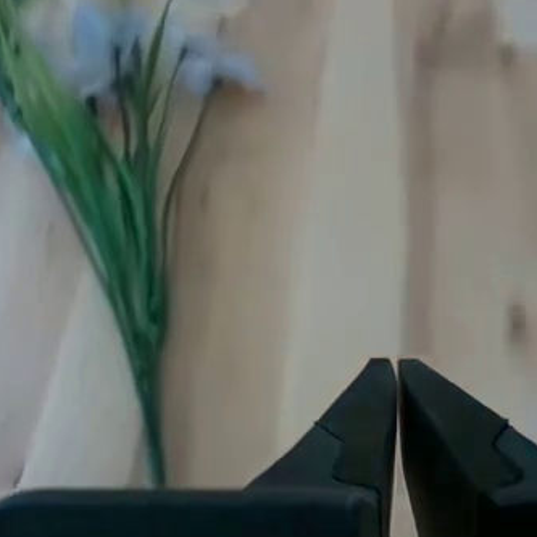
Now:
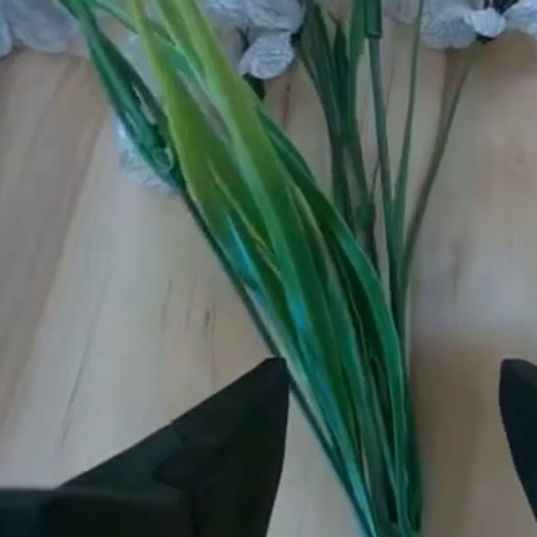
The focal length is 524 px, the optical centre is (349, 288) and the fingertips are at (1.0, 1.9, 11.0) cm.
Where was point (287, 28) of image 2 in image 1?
[108, 79]
